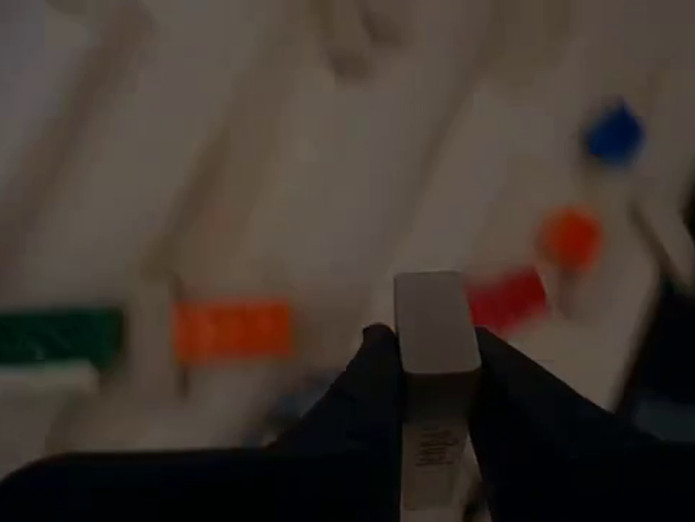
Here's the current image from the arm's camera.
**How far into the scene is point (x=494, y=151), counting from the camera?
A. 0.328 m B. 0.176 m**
A. 0.328 m

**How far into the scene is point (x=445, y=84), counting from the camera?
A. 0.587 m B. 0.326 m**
B. 0.326 m

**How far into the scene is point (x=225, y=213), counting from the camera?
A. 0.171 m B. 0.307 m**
B. 0.307 m

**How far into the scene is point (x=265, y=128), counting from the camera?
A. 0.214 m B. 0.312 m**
B. 0.312 m

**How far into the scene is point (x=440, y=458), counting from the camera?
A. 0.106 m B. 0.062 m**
A. 0.106 m

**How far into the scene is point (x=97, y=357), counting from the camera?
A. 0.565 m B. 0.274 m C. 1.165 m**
B. 0.274 m

